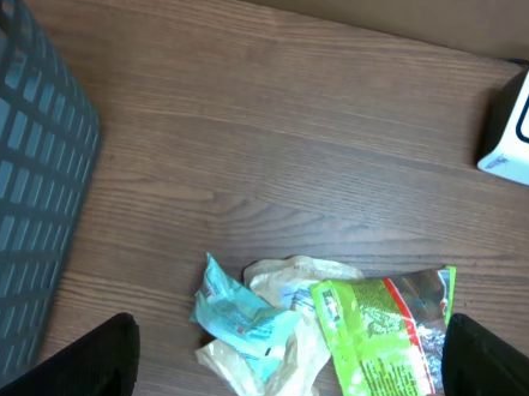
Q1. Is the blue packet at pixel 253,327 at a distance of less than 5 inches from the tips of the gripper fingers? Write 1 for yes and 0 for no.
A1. 0

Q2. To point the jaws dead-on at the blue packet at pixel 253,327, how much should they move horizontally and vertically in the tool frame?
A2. left by 1.2 inches, then down by 7.9 inches

